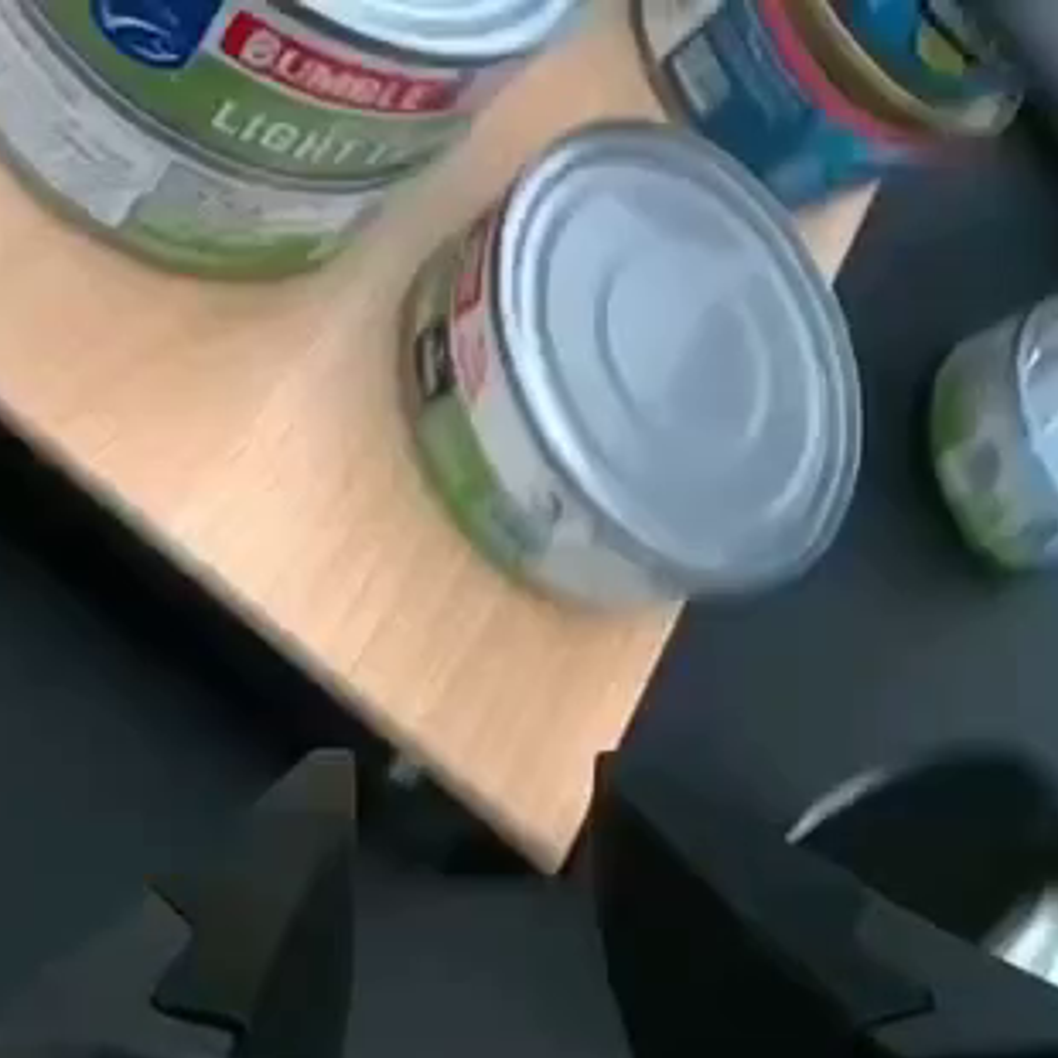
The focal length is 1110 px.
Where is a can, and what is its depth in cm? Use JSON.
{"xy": [629, 360], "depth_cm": 18.9}
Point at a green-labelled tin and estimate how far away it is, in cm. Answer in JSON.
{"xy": [329, 90], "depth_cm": 14.1}
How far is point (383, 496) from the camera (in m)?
0.20
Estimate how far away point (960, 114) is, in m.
0.23
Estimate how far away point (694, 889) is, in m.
0.08
